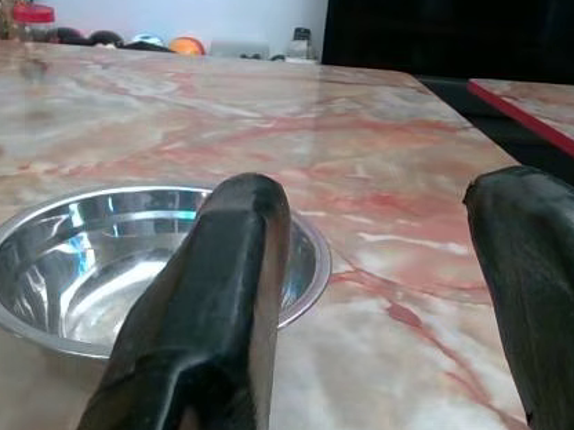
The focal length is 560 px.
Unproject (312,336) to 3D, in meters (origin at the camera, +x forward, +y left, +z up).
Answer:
(0.278, -0.013, -0.061)

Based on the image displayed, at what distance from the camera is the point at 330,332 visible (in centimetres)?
28.2

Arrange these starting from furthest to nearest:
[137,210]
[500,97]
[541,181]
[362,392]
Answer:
[500,97], [137,210], [362,392], [541,181]

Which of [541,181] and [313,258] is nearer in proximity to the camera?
[541,181]

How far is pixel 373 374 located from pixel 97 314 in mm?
135

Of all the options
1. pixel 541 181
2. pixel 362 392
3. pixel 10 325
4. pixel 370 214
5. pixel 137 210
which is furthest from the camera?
pixel 370 214

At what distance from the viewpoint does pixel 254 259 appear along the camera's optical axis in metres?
0.069

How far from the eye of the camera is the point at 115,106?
633 mm

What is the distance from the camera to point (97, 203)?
289mm

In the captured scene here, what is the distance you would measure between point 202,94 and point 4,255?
0.516 metres

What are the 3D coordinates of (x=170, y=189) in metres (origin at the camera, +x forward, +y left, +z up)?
(0.305, 0.064, 0.014)

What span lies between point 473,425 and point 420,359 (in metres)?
0.043

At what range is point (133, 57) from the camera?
91.5cm

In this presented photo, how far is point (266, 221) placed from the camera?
0.078 m

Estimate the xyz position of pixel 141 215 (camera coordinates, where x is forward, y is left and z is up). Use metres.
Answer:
(0.301, 0.079, 0.000)

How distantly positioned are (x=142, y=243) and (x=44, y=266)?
0.055 meters

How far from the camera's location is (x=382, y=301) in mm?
312

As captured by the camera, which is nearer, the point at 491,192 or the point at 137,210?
the point at 491,192

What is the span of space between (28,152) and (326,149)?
272 millimetres

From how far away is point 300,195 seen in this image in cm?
44.3

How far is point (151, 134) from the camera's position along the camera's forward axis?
55.4 centimetres

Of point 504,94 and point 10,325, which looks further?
point 504,94

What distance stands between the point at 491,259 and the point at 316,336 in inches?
7.89
